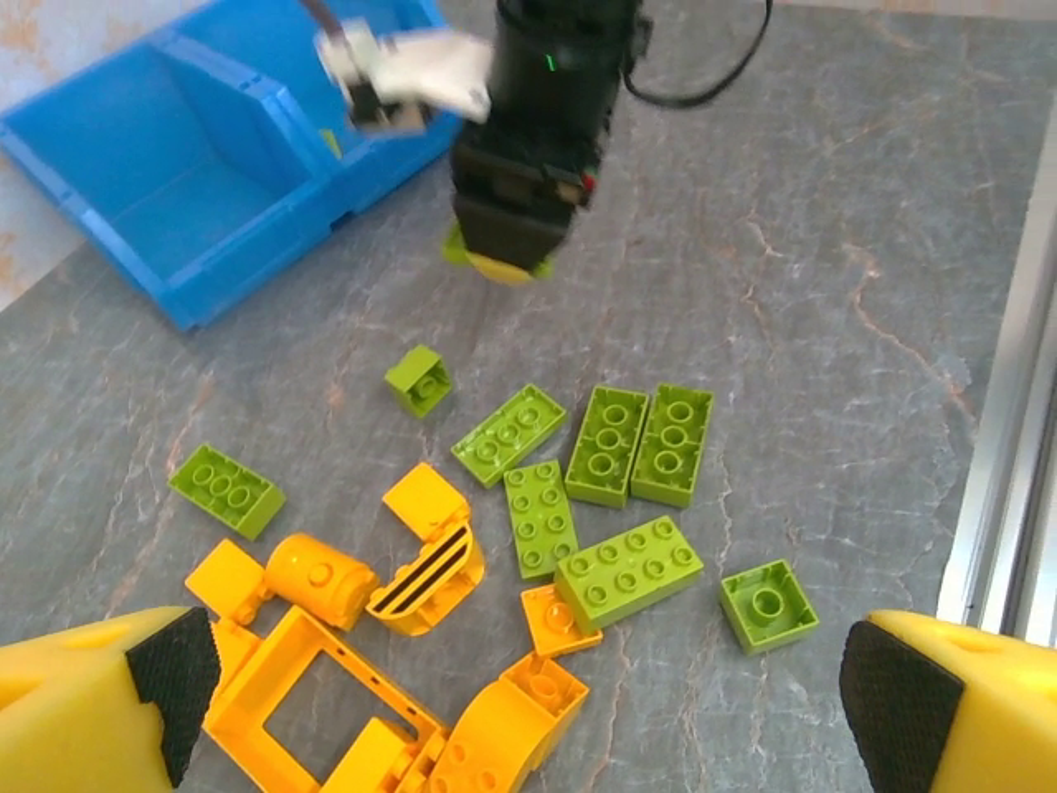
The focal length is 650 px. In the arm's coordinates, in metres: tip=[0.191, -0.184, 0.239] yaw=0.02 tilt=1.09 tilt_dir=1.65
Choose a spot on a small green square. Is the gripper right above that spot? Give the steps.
Small green square: at (768, 603)
Spot straight below the gripper: below the picture
Offset right in the picture ~ 0.081 m
Offset up in the picture ~ 0.073 m
Picture right, in the arm's axes = (cos(yaw), sin(yaw)) = (cos(0.02), sin(0.02)) = (1.000, 0.020)
Picture up, in the arm's axes = (-sin(yaw), cos(yaw)) = (-0.020, 1.000)
Move = offset right * picture right + offset up * picture up = 0.081 * (1.000, 0.020) + 0.073 * (-0.020, 1.000) = (0.080, 0.075) m
Target = tip + move = (0.191, -0.184) + (0.080, 0.075) = (0.271, -0.109) m
Distance to move = sqrt(0.080**2 + 0.075**2) = 0.110 m
Lined up (within 0.02 m)? 0.110 >= 0.02, so no
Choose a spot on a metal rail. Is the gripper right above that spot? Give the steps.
Metal rail: at (1006, 415)
Spot straight below the gripper: below the picture
Offset right in the picture ~ 0.228 m
Offset up in the picture ~ 0.170 m
Picture right, in the arm's axes = (cos(yaw), sin(yaw)) = (cos(0.02), sin(0.02)) = (1.000, 0.020)
Picture up, in the arm's axes = (-sin(yaw), cos(yaw)) = (-0.020, 1.000)
Move = offset right * picture right + offset up * picture up = 0.228 * (1.000, 0.020) + 0.170 * (-0.020, 1.000) = (0.225, 0.175) m
Target = tip + move = (0.191, -0.184) + (0.225, 0.175) = (0.416, -0.009) m
Distance to move = sqrt(0.225**2 + 0.175**2) = 0.285 m
Lined up (within 0.02 m)? 0.285 >= 0.02, so no
